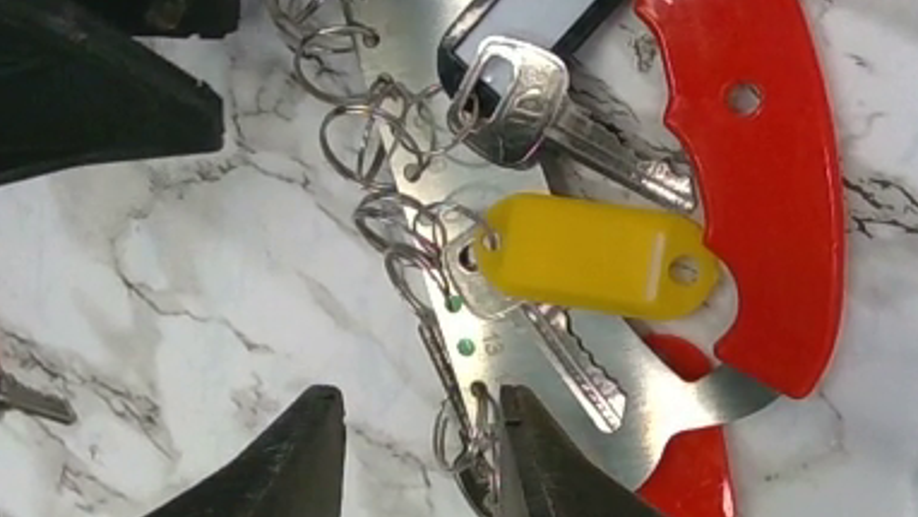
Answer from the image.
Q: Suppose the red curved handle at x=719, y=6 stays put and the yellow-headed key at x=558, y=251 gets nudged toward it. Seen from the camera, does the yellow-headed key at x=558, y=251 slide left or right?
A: Right
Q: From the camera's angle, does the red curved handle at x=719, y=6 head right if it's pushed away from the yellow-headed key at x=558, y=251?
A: Yes
